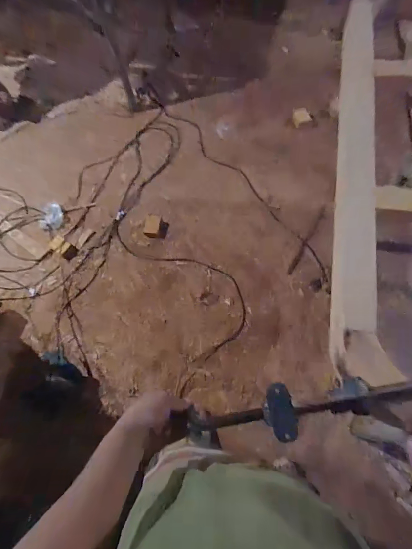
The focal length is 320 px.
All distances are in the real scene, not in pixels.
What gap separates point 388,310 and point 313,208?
106.1 cm

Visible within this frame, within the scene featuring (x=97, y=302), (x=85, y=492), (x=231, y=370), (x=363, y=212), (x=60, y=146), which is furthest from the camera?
(x=60, y=146)

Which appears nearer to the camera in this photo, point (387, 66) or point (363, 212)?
point (363, 212)

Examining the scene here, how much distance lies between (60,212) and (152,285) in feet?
2.124

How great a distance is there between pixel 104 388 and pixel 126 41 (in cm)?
177.1

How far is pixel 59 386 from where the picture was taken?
1344 mm

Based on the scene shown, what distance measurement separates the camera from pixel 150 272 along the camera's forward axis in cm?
157.2

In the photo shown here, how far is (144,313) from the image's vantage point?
4.972ft

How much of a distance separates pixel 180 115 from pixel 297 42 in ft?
2.355

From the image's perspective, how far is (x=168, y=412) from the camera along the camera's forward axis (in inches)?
20.47

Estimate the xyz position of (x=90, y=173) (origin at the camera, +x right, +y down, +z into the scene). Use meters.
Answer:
(-0.632, -0.554, 1.769)

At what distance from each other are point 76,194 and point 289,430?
5.888 ft

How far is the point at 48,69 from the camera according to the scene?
6.560 ft

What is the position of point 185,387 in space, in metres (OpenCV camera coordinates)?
(-0.087, 0.472, 1.350)

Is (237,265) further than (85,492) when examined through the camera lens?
Yes

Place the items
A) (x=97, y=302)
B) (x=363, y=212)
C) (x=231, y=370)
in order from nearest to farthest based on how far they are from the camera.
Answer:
(x=363, y=212), (x=231, y=370), (x=97, y=302)

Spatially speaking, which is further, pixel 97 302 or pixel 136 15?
pixel 136 15

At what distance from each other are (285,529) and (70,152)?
205.3 centimetres

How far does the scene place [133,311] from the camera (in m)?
1.521

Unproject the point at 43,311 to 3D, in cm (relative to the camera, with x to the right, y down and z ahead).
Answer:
(-76.4, 17.6, 152.7)

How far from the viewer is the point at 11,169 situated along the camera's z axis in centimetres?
185.4

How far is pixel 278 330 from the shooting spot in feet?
4.572

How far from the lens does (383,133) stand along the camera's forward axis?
30.24 inches
